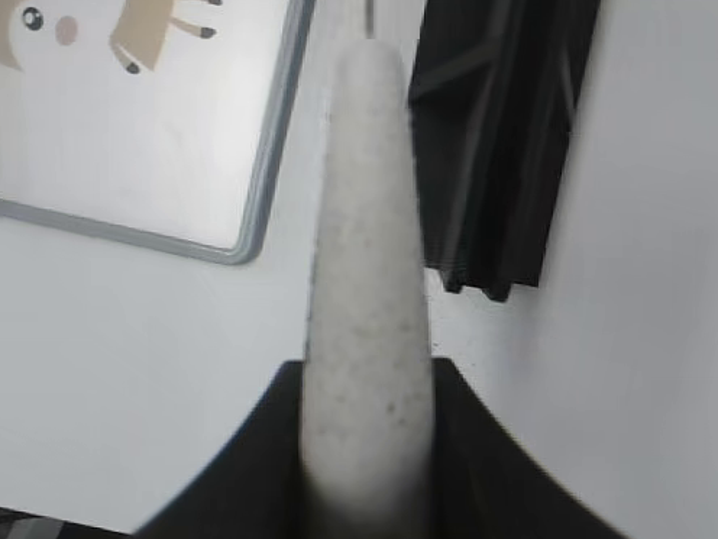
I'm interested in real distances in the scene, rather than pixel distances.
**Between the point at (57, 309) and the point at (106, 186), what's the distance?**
It comes to 68 mm.

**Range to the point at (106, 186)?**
Maybe 351 mm.

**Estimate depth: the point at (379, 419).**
Approximately 89 mm.

